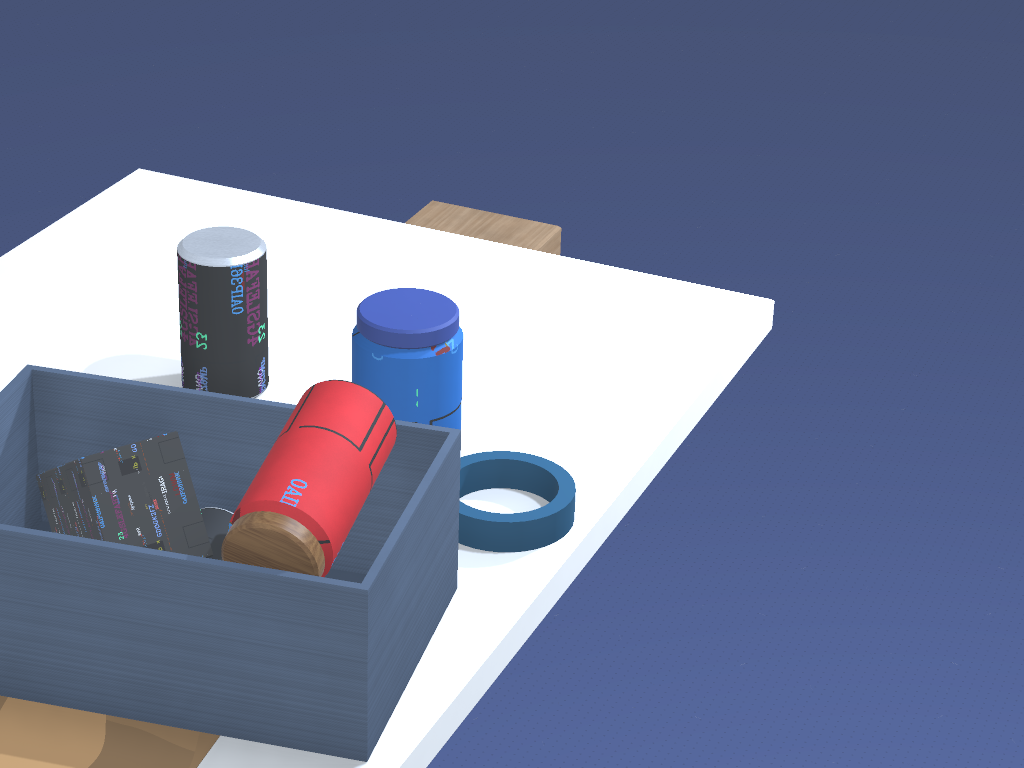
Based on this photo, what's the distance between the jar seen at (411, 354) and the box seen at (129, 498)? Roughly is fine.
Roughly 0.3 metres.
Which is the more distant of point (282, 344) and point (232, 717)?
Point (282, 344), by depth.
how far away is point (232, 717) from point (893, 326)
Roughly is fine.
2.6 metres or so.
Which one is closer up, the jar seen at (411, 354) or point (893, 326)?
That would be the jar seen at (411, 354).
